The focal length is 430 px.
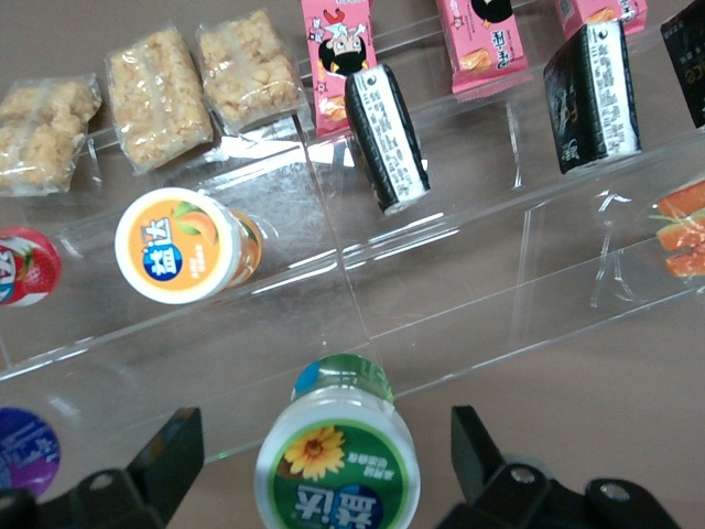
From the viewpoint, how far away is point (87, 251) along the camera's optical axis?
361mm

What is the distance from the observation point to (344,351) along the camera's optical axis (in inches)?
8.68

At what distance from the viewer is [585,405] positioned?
1.232 feet

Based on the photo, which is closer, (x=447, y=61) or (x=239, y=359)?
(x=239, y=359)

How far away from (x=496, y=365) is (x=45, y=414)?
324 millimetres

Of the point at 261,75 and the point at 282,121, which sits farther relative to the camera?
the point at 282,121

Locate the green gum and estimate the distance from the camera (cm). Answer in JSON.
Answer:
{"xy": [337, 468], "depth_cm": 13.6}

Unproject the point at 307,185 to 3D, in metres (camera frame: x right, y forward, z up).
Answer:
(-0.042, 0.360, 0.067)

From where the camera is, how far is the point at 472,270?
13.46 inches

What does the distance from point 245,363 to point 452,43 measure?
262 millimetres

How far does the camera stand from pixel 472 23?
0.30 m

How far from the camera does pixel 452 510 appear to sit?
0.08m

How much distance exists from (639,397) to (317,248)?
0.32 m

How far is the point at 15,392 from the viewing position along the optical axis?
21.7 cm

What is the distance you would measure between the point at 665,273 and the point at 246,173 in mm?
302

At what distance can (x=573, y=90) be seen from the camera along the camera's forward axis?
0.24 meters

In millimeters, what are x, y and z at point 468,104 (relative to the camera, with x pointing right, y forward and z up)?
(96, 366, 139)
